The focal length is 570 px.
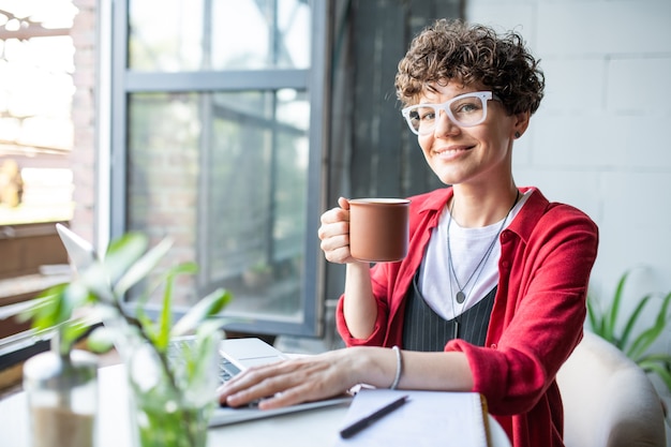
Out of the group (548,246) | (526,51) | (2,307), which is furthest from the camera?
(2,307)

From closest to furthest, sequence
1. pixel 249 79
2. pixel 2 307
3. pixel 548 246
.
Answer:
pixel 548 246 < pixel 2 307 < pixel 249 79

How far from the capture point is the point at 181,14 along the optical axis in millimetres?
2508

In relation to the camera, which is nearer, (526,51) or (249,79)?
(526,51)

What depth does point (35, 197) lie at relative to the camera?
218 centimetres

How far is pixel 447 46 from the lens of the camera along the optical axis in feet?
4.54

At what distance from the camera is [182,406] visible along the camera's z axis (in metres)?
0.57

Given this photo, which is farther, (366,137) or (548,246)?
(366,137)

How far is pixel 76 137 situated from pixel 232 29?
86cm

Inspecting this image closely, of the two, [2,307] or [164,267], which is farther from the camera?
[164,267]

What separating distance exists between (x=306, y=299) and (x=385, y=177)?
0.69 metres

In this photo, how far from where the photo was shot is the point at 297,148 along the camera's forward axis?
8.01ft

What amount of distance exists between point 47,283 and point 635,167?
7.76 ft

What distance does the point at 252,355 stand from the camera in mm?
1119

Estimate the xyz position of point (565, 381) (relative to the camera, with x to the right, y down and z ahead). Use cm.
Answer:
(54, 37, 135)

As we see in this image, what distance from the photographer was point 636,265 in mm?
2340

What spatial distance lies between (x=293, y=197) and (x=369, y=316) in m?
1.11

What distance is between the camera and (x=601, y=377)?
1.18 metres

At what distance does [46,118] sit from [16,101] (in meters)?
0.22

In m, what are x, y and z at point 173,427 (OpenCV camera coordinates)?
(-0.16, 0.20, 0.57)

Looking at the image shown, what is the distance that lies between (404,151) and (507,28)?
669 mm

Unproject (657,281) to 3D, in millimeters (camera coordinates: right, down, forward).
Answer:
(1307, 235, 2324)

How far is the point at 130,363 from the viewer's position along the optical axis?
1.89 ft
